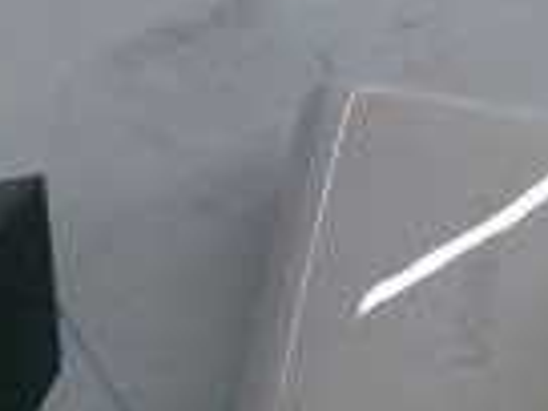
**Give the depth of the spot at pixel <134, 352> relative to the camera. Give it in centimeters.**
12.1 cm.

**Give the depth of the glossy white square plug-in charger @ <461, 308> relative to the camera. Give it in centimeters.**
9.7 cm.

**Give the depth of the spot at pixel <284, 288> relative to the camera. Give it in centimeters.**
9.9 cm.

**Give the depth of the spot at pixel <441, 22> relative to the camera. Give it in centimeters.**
14.6 cm.

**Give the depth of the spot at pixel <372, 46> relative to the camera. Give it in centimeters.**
14.3 cm.

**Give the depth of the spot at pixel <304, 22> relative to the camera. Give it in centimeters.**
14.5 cm.

